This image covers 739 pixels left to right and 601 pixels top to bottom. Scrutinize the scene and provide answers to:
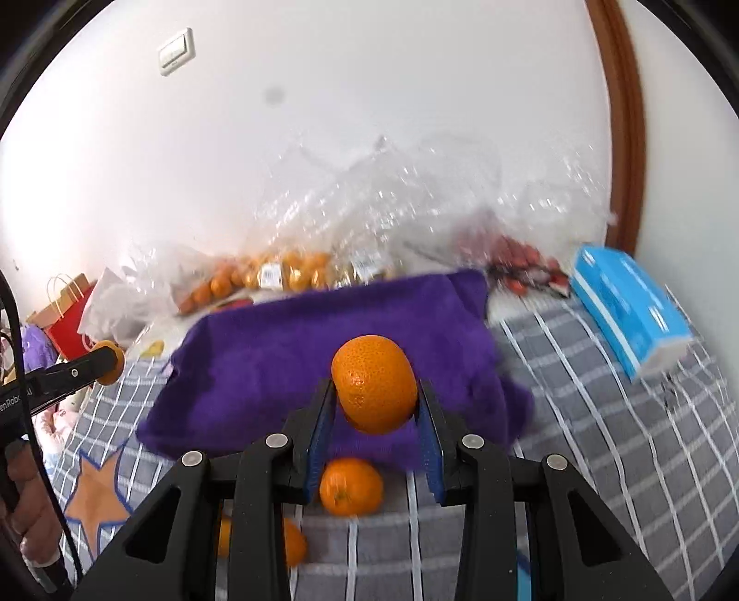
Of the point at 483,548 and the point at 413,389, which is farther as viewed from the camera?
the point at 413,389

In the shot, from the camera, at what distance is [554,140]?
34.8 cm

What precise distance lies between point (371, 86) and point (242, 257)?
36.1 centimetres

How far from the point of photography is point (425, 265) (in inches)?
14.61

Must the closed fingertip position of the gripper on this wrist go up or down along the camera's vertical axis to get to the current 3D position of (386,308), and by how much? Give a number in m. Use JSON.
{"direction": "up", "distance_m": 0.044}

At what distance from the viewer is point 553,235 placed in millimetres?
354

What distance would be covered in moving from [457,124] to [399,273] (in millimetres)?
264

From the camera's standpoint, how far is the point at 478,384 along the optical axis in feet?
0.700

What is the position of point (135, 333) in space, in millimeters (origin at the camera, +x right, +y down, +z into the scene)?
(-570, 43, 500)

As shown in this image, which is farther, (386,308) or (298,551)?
(386,308)

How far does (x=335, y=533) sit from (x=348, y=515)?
1.02 inches

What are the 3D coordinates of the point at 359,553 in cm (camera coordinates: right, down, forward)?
(-1.0, 15.8, 14.1)

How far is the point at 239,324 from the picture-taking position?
0.346 m

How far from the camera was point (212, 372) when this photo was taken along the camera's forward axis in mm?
302

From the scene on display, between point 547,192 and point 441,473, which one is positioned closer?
point 441,473

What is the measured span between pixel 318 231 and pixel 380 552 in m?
0.404

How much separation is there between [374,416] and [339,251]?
0.321 m

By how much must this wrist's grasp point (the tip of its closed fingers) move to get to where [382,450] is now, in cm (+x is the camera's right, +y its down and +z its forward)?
(0.4, 5.4, 4.7)

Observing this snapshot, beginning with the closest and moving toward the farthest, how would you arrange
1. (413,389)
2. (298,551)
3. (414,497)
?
(413,389) < (298,551) < (414,497)

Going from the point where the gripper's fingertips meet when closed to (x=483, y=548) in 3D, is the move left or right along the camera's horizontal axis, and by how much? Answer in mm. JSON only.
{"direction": "right", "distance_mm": 21}

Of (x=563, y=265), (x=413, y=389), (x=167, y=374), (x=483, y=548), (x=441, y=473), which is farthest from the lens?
(x=563, y=265)

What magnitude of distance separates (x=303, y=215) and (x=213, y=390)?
281 mm

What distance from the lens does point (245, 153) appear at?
1.310 feet

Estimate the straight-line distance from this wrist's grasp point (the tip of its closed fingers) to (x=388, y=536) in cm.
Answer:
11.3

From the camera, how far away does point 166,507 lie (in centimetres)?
4.6

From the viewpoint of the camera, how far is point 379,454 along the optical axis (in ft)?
0.580

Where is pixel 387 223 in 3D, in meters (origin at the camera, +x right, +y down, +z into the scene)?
(0.016, -0.113, 0.341)
